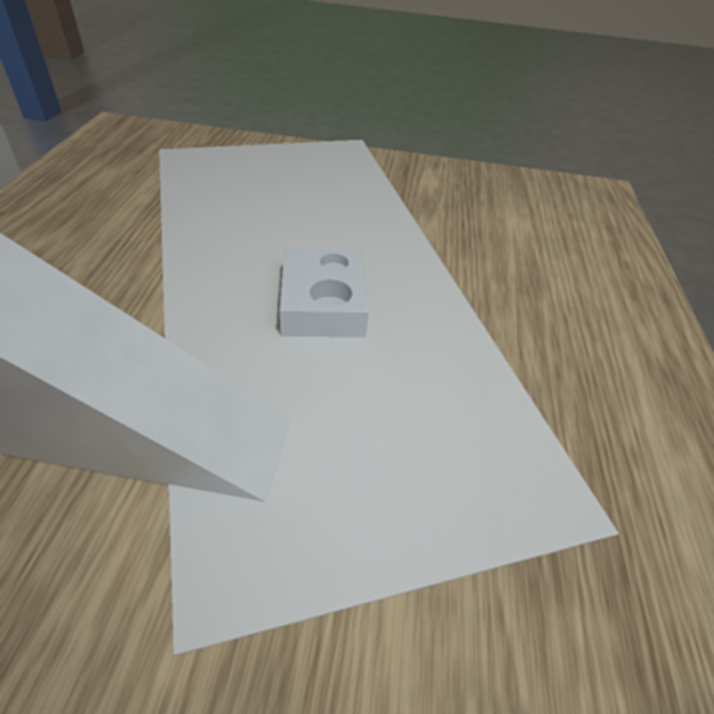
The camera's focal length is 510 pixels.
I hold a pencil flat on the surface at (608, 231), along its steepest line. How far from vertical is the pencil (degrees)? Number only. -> 90
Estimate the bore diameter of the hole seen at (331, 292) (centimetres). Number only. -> 3
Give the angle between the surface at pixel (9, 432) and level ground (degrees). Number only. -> 90
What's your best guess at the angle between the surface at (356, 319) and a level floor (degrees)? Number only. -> 90
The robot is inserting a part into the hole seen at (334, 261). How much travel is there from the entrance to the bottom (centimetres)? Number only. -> 1
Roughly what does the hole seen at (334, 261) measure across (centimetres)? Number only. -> 2
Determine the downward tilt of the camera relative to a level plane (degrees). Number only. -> 46
